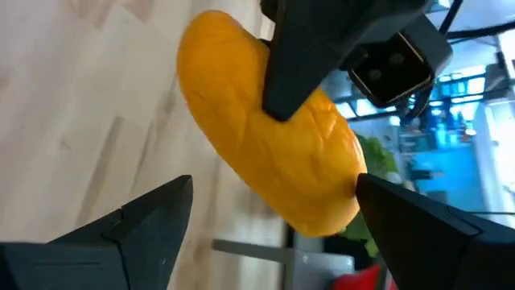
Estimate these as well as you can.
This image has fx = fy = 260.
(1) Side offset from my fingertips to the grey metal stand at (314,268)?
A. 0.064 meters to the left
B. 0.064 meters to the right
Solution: B
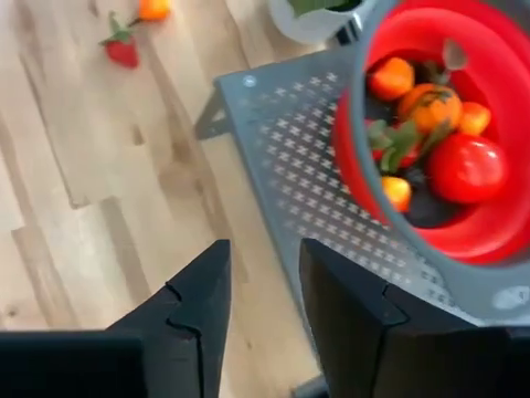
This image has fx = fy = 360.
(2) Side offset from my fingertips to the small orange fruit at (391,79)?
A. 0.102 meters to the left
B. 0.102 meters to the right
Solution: B
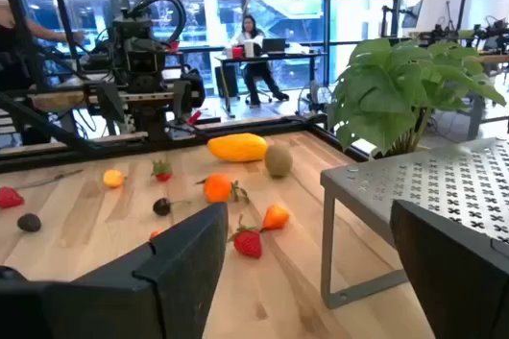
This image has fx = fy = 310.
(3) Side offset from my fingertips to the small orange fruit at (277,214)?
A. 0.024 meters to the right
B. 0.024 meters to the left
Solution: B
